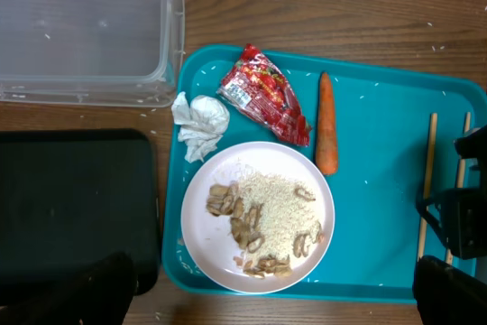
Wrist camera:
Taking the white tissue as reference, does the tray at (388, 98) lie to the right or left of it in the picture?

Right

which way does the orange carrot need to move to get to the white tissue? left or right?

Left

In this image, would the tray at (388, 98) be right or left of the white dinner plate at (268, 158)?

Right

